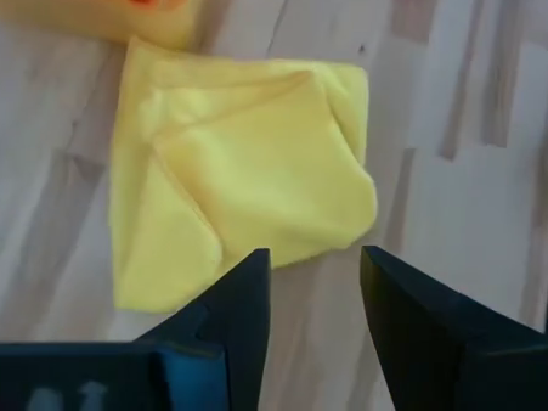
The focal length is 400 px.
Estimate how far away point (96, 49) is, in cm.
31.5
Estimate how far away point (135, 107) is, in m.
0.292
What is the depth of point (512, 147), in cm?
33.8
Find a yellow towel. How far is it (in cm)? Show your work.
Position in the image: (239, 175)
Opposite edges: (110, 174), (370, 180)
Size in the image = sqrt((370 - 110)^2 + (180 - 174)^2) = 260 px
Physical size: about 19.2 cm
Distance = focal length * physical size / size in the image = 400 * 19.2 / 260 = 29.5 cm
